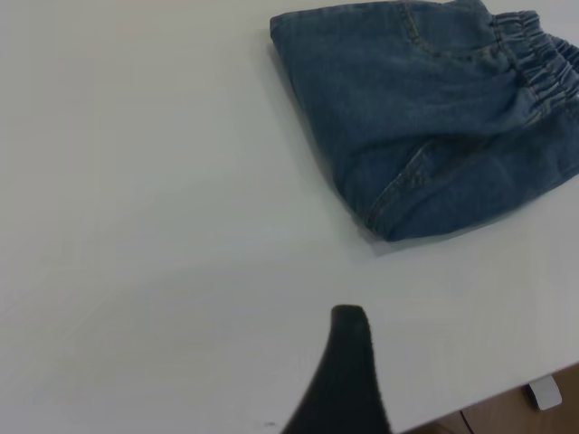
1. So how far away from us is the spot at (252, 414) in this picture? No need to be exact. Answer in a sentence.
It's about 402 millimeters away.
2. Between the spot at (43, 399) and the spot at (556, 127), what's closest to the camera? Answer in a sentence.
The nearer one is the spot at (43, 399).
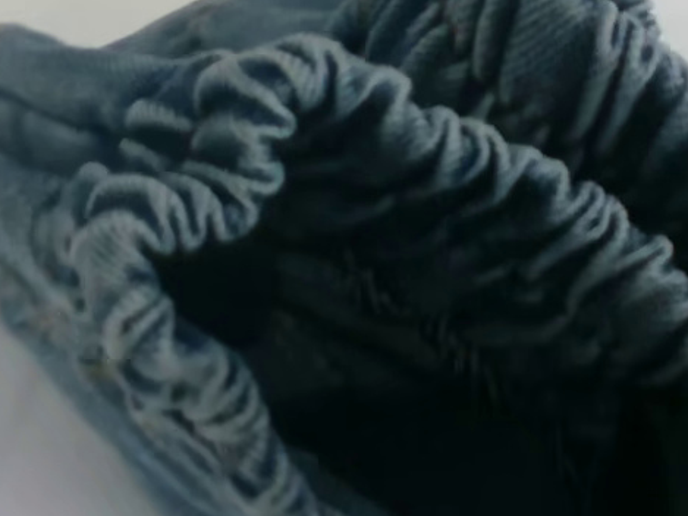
3. So how far away from us is the spot at (101, 37) in this picture? No need to be exact. Answer in a sentence.
It's about 360 millimeters away.
4. Between the spot at (103, 8) and the spot at (24, 474), what's closest to the camera? Answer in a sentence.
The nearer one is the spot at (24, 474).
